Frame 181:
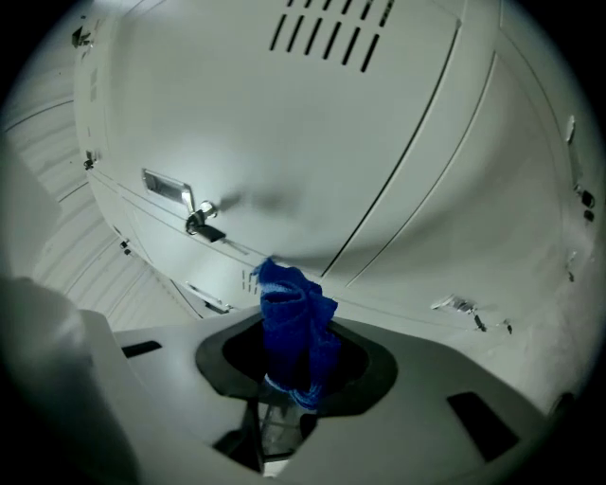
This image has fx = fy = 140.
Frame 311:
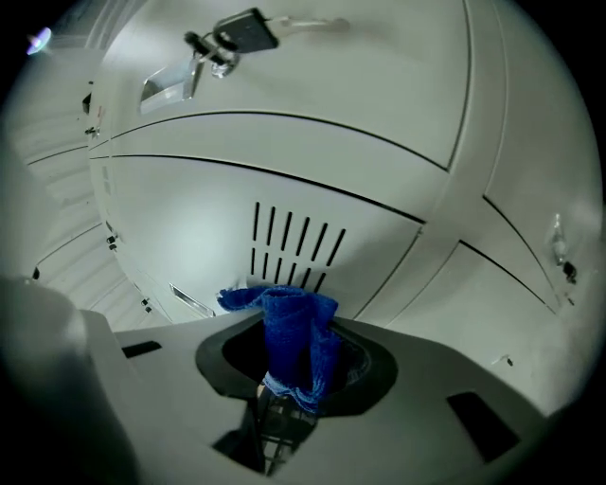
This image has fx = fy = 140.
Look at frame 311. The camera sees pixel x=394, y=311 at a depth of 11.0 cm.
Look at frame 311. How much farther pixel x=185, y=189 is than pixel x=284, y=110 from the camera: 3.7 cm.
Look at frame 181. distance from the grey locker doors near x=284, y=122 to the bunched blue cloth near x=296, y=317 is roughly 12.5 cm
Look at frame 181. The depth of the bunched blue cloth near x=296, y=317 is 7.9 cm.
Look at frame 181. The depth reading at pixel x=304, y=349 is 7.8 cm.
